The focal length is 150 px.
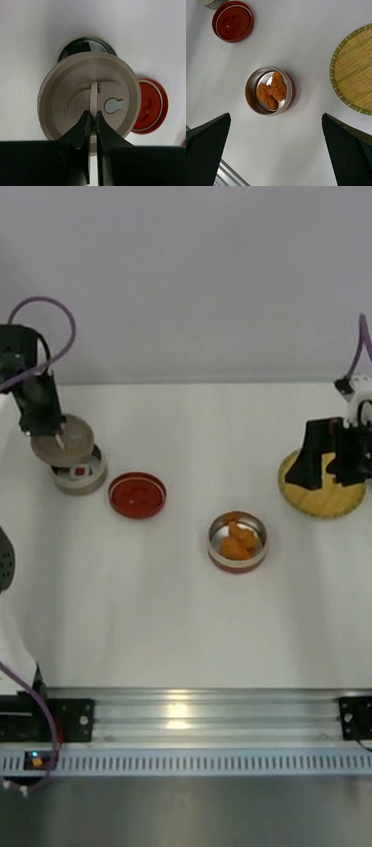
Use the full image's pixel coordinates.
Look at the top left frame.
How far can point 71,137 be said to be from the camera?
0.079 metres

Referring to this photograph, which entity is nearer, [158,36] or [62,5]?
[62,5]

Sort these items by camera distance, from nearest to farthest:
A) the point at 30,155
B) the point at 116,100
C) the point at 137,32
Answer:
the point at 30,155 → the point at 116,100 → the point at 137,32

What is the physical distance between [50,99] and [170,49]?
27.4 cm

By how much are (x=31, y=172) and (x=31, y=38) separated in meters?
0.292

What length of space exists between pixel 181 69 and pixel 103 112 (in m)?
0.256

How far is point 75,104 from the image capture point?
0.524 feet

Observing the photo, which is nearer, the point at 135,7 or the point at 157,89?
the point at 135,7

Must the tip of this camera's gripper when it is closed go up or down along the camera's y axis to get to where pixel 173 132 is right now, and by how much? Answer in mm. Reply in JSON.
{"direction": "down", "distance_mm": 78}

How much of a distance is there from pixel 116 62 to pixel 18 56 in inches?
8.45

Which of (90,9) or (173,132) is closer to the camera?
(90,9)

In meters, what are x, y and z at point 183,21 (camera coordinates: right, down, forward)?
(0.179, -0.142, 0.300)

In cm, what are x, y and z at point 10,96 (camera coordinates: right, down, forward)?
(-16.7, 0.6, 30.4)

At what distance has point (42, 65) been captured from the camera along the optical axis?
0.294m

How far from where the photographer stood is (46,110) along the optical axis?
6.28 inches

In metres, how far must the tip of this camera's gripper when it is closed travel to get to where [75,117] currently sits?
0.025

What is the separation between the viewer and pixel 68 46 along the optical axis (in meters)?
0.283

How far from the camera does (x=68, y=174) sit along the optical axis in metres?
0.041

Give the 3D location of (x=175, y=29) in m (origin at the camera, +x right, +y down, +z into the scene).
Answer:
(0.165, -0.127, 0.303)

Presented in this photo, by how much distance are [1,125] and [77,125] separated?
293mm

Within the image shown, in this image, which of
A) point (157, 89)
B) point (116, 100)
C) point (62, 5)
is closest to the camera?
point (116, 100)

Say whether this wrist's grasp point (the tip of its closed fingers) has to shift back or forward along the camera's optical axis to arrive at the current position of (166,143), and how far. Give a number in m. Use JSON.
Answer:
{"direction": "back", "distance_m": 0.116}

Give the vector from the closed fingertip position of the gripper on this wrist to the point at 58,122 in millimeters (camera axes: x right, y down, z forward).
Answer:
(-38, 13, 17)

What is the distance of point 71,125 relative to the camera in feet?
0.552

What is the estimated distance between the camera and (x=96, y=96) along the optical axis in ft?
0.475

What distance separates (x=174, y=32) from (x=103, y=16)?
0.489 feet

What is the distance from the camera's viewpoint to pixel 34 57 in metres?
0.288
